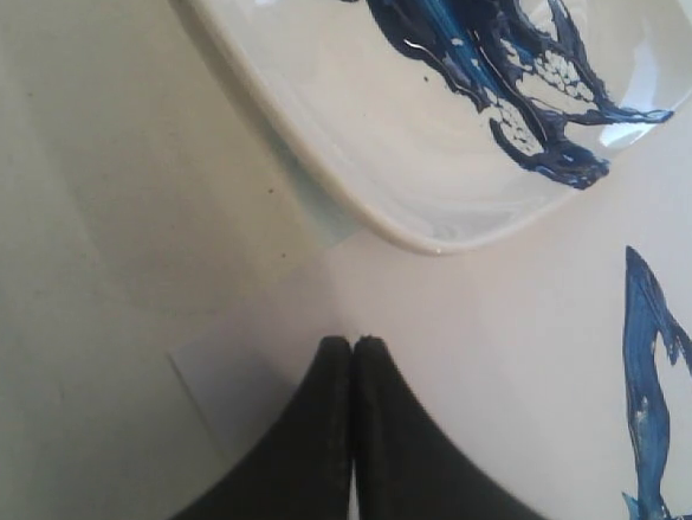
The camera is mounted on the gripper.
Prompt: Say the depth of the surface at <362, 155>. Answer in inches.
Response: 5.7 in

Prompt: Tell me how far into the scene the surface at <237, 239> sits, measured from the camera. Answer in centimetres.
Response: 12.7 cm

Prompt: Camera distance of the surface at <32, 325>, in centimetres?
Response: 10.0 cm

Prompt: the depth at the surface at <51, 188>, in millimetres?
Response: 106 mm

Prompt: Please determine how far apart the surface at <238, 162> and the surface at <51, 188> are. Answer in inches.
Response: 1.6 in

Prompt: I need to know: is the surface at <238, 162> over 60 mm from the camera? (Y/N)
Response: Y

